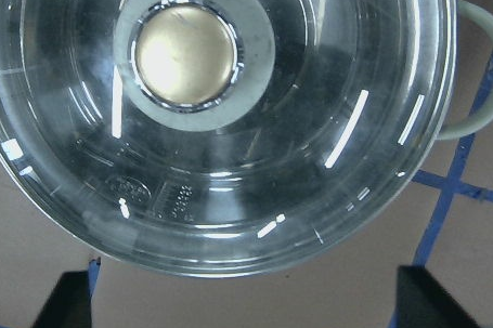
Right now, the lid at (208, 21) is 9.4 centimeters from the gripper tips.
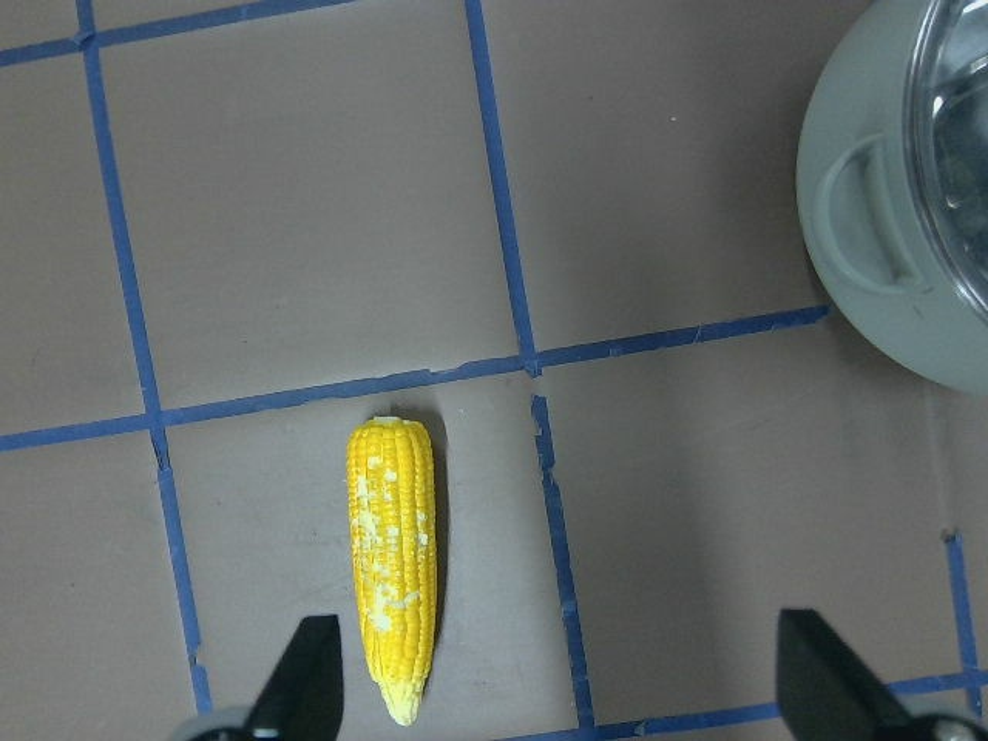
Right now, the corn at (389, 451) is 25.0 centimeters from the gripper tips.
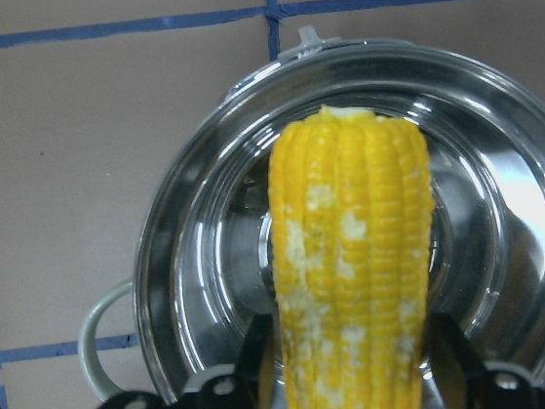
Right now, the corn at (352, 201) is 5.4 centimeters from the gripper tips.
